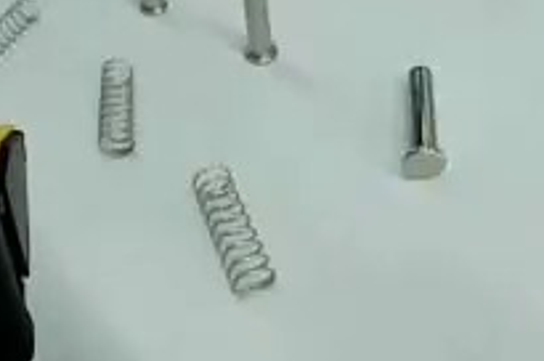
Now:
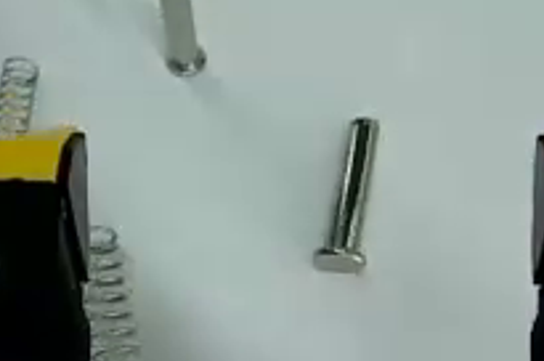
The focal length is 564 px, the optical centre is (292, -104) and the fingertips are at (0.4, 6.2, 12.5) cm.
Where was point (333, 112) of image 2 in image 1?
[393, 69]
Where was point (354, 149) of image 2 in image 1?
[416, 87]
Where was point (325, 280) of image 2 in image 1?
[410, 185]
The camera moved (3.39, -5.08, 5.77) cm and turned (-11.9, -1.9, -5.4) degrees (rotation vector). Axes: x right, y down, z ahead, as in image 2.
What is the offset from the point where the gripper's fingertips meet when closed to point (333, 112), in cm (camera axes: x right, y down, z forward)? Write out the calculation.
In image 1: (393, 69)
Lens distortion: noticeable, but triangulation still works here
Without the rotation = (393, 69) rotated by (11.9, 1.9, 5.4) degrees = (397, -43)
Parallax in y = -43 - 112 = -155 px
Pixels from centre = -43 - (-104) = 61 px
Depth = (focal length × move down - pixels from centre × move ahead) / parallax = (564 × (-5.08) - 61 × 5.77) / (-155) = (-2865.12 - 351.97) / (-155) = -3217.09 / (-155) = 20.8 cm
Right of the camera ≈ 1.6 cm
Down from the camera ≈ 8.5 cm
Offset = (right, down, depth) - fingertips = (1.6, 8.5, 20.8) - (0.4, 6.2, 12.5) = (1.2, 2.3, 8.3) cm
If I closed now, would that point be between the fingertips? no
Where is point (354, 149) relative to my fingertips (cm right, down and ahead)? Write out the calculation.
In image 1: (416, 87)
Lens distortion: noticeable, but triangulation still works here
Without the rotation = (416, 87) rotated by (11.9, 1.9, 5.4) degrees = (417, -25)
Parallax in y = -25 - 149 = -174 px
Pixels from centre = -25 - (-104) = 79 px
Depth = (focal length × move down - pixels from centre × move ahead) / parallax = (564 × (-5.08) - 79 × 5.77) / (-174) = (-2865.12 - 455.83) / (-174) = -3320.95 / (-174) = 19.1 cm
Right of the camera ≈ 2.3 cm
Down from the camera ≈ 9.3 cm
Offset = (right, down, depth) - fingertips = (2.3, 9.3, 19.1) - (0.4, 6.2, 12.5) = (1.9, 3.1, 6.6) cm
If I closed now, would that point be between the fingertips? no
